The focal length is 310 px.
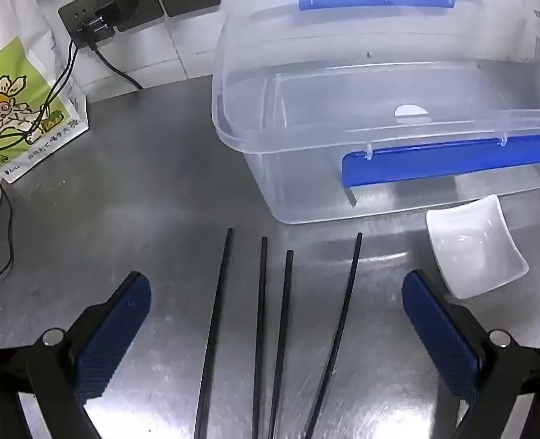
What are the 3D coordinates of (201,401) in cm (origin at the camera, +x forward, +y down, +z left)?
(23.1, 15.9, 5.9)

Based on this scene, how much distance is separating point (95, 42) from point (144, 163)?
244mm

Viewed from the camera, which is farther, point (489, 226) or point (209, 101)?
point (209, 101)

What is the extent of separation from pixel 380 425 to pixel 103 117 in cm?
58.7

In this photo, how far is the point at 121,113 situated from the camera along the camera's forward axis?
0.466 m

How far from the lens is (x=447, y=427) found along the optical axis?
18.3cm

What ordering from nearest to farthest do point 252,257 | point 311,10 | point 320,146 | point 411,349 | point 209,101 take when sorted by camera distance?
point 320,146
point 411,349
point 252,257
point 311,10
point 209,101

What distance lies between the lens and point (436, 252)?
0.861 ft

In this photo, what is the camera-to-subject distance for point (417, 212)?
0.289 meters

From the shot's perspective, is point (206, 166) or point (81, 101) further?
point (81, 101)

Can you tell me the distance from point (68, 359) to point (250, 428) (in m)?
0.205

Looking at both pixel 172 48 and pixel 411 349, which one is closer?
pixel 411 349

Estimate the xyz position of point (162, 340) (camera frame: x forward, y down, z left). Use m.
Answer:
(0.265, 0.116, 0.101)

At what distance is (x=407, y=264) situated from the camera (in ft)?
0.873

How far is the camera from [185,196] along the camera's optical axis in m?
0.348

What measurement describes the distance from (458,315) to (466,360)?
18 millimetres

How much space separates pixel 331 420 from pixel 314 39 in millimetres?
466

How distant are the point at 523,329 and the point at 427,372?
0.110 metres

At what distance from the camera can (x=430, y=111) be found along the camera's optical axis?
357 millimetres

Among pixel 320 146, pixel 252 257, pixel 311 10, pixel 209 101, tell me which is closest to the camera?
pixel 320 146

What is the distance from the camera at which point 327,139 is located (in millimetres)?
179

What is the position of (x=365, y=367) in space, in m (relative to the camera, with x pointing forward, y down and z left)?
(0.228, 0.124, -0.078)

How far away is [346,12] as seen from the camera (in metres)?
0.355
